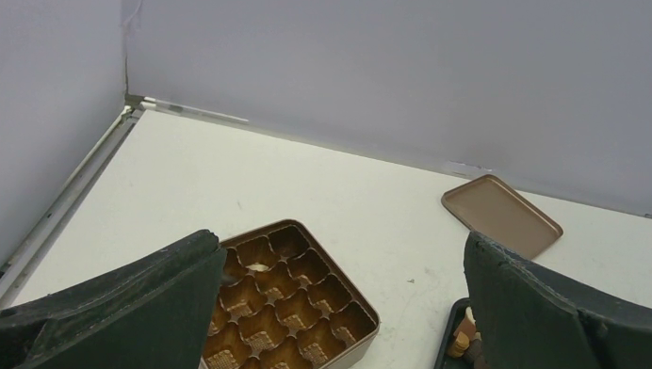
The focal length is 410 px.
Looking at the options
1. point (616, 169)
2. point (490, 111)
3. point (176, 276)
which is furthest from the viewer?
point (616, 169)

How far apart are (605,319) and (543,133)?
0.82m

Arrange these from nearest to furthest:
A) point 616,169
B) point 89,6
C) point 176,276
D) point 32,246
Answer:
point 176,276, point 32,246, point 89,6, point 616,169

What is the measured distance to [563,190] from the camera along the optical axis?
869 millimetres

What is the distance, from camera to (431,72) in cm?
70.9

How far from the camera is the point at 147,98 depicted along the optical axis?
755 millimetres

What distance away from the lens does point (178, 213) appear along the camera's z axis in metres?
0.57

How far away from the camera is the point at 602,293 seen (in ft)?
0.27

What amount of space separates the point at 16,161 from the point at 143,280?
489 millimetres

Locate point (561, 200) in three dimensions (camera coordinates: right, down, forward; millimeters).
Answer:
(504, 33, 838)

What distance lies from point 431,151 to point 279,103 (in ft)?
1.03

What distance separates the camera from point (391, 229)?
642mm

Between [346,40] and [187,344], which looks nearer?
[187,344]

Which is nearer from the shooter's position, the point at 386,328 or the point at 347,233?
the point at 386,328

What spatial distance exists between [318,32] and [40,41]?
375 mm

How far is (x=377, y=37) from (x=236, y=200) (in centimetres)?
34.9

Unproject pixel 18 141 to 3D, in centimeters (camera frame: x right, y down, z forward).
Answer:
(-34.1, -4.7, 47.3)

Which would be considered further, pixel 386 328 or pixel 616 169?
pixel 616 169

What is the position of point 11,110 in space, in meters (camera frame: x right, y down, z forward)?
(-0.331, -0.078, 0.451)

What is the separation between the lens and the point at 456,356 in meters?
0.48

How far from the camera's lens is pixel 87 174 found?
0.59 meters

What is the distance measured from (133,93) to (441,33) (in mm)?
548

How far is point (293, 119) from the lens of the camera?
775mm
